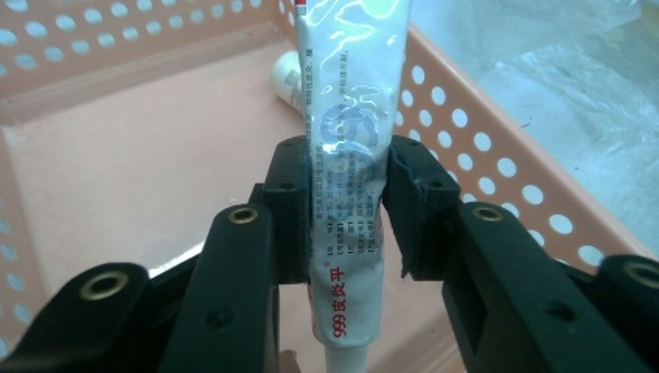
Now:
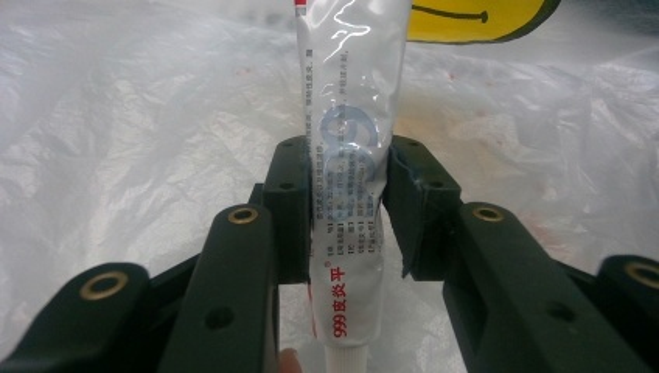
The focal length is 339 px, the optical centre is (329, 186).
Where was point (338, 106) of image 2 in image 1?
moved
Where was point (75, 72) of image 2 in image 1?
out of view
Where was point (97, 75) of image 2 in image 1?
out of view
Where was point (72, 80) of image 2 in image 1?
out of view
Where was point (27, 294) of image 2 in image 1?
[490, 49]
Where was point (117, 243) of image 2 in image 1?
[520, 42]
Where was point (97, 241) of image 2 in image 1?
[511, 39]
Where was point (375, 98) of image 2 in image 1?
moved
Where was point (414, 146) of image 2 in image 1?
on the gripper
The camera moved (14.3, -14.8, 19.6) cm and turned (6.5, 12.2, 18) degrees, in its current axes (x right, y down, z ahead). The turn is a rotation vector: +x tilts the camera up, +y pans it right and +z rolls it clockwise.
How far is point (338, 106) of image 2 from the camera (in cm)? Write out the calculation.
In image 1: it moved, so can't triangulate
Estimated depth ≈ 8.5 cm
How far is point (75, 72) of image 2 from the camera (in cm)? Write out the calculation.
In image 1: out of view, so can't triangulate
Estimated depth ≈ 18.2 cm
